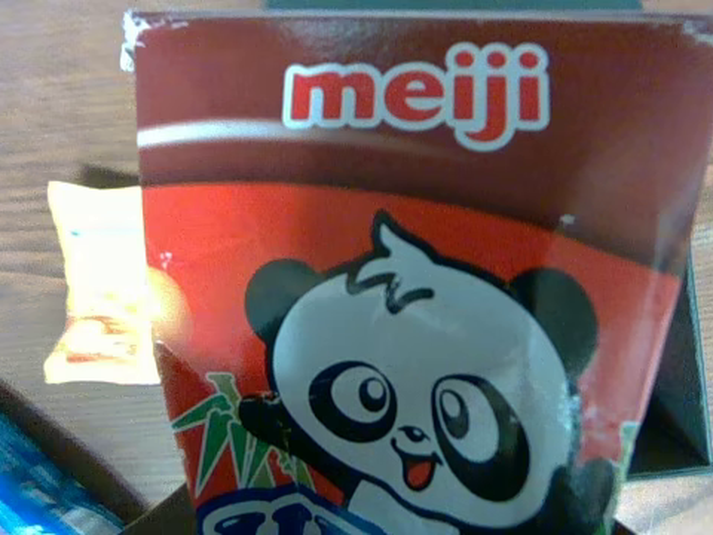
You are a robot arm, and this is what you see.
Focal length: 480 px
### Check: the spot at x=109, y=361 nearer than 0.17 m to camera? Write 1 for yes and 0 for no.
0

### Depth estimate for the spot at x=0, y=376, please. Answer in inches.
13.0 in.

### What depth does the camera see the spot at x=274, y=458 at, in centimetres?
5.8 cm.

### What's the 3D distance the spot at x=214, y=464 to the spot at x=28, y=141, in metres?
0.348 m.

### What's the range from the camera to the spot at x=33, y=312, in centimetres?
32.7 cm.

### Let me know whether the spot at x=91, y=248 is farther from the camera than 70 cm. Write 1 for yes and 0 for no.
0

